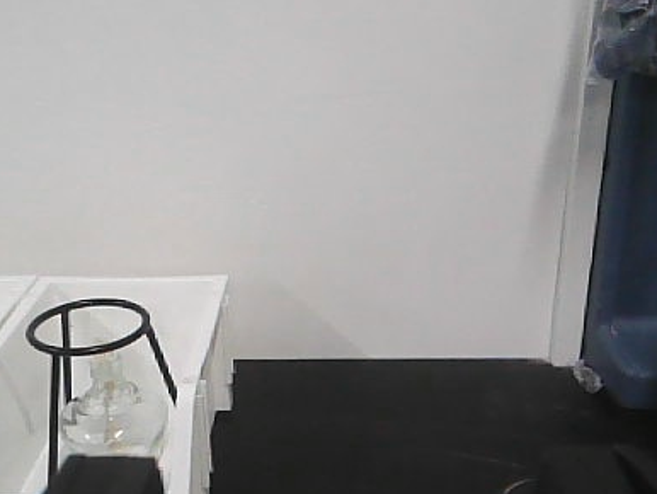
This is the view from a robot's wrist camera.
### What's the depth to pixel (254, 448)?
Roughly 65.3 cm.

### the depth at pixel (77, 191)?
The camera is 73.4 cm from pixel (77, 191).

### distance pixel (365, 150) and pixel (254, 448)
Straight line: 26.5 cm.

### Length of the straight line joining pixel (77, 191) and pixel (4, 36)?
Estimated: 13.6 cm.

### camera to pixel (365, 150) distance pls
Estimated at 71.3 cm.

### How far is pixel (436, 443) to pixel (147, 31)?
My estimate is 40.4 cm.

